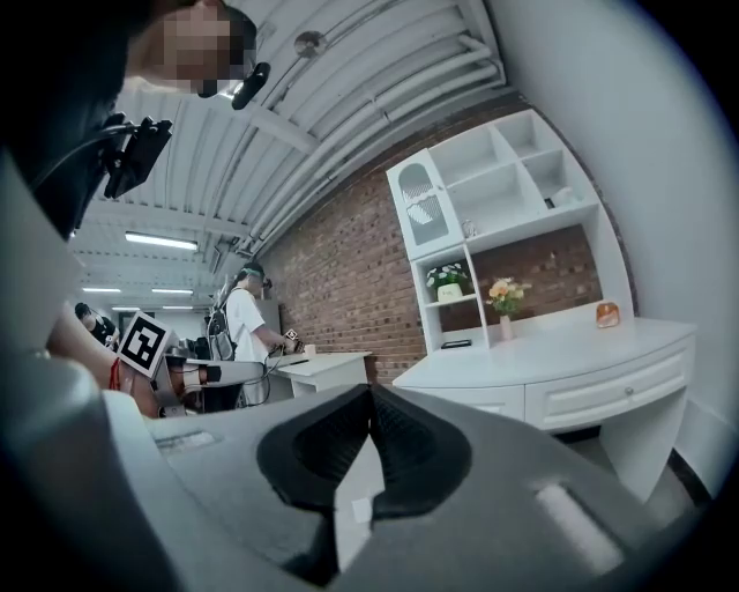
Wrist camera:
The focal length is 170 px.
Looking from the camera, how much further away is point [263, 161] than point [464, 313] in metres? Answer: 0.51
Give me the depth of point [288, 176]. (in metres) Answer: 1.83
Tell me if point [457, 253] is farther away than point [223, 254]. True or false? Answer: false
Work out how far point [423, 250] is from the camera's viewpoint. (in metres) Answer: 0.86
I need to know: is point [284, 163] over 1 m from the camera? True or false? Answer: true
